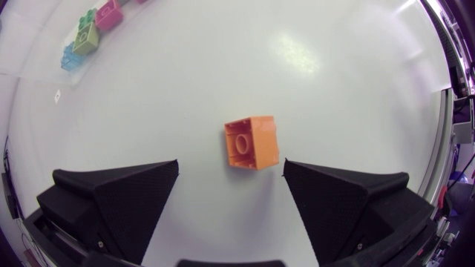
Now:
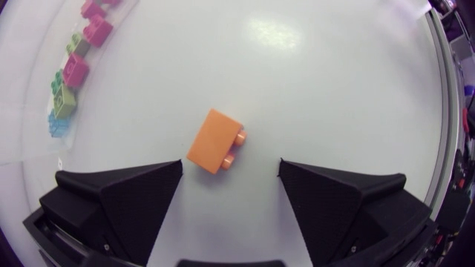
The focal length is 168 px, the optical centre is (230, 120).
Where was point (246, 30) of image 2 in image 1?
[277, 42]
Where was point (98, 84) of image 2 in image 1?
[125, 36]
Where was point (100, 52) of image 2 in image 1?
[139, 8]
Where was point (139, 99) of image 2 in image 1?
[161, 64]
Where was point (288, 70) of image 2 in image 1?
[299, 90]
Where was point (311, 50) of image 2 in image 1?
[325, 82]
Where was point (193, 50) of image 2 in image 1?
[225, 41]
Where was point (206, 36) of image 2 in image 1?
[241, 34]
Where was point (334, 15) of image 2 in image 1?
[356, 60]
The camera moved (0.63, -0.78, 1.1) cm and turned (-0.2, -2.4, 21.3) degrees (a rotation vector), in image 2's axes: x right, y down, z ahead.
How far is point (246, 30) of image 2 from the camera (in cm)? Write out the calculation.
In image 1: (277, 42)
Lens distortion: too large to triangulate
Depth by eye ~ 12.2 cm
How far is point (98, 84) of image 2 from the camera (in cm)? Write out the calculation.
In image 1: (125, 36)
Lens distortion: too large to triangulate
Depth by eye ~ 13.7 cm
